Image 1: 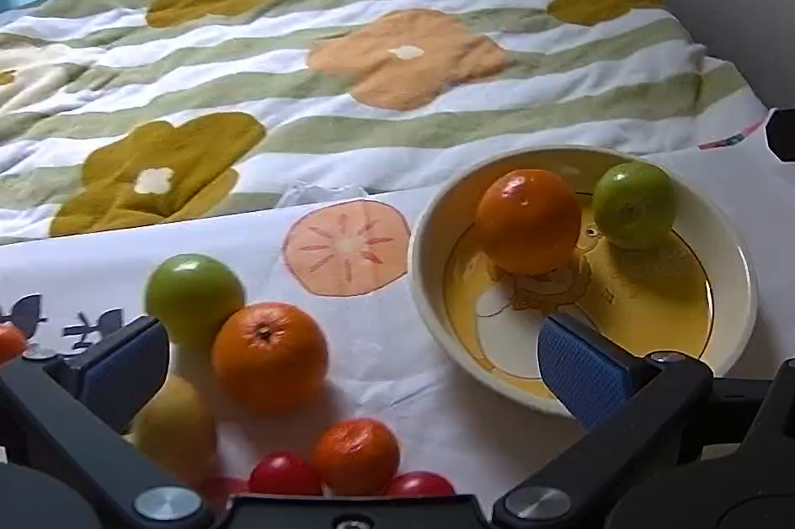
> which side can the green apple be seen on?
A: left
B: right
B
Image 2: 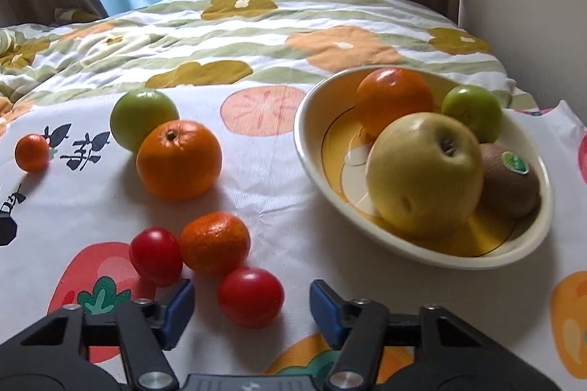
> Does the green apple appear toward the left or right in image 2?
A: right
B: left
A
